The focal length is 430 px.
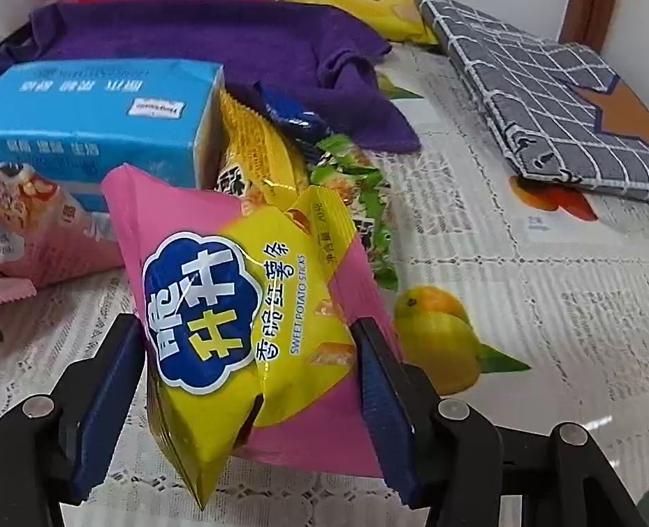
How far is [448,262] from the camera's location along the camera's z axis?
0.23m

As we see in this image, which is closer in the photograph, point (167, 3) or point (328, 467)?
point (328, 467)

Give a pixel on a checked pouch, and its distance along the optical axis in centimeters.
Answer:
(552, 102), 35.4 centimeters

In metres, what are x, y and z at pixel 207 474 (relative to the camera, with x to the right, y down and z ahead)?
(-0.026, 0.052, 0.093)

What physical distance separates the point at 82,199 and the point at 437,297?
0.20 meters

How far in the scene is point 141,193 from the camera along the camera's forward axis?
0.11 metres

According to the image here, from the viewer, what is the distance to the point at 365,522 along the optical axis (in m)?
0.14

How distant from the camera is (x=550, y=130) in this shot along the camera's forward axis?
301 mm

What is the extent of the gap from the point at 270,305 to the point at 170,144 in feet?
0.39

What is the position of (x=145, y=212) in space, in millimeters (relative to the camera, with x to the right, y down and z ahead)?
(-48, -13, 109)

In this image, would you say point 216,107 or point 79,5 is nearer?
point 216,107

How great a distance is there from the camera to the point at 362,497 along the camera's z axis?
0.14 m

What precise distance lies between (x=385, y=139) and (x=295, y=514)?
0.777 feet

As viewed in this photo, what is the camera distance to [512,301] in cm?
21.7

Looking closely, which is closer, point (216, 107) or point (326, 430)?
point (326, 430)

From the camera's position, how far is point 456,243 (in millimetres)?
239

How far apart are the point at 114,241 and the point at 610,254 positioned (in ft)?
1.01

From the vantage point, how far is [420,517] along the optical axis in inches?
5.57
